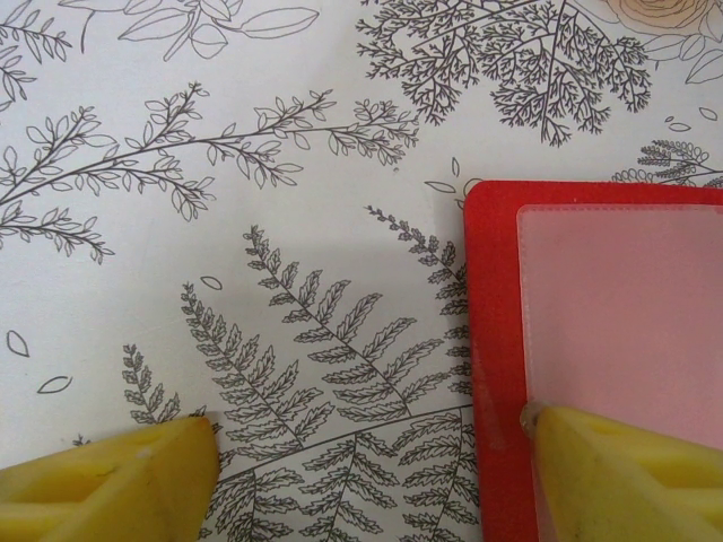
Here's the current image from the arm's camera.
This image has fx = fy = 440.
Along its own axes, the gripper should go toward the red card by 27 mm right and 42 mm up.
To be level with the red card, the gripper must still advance 26 mm.
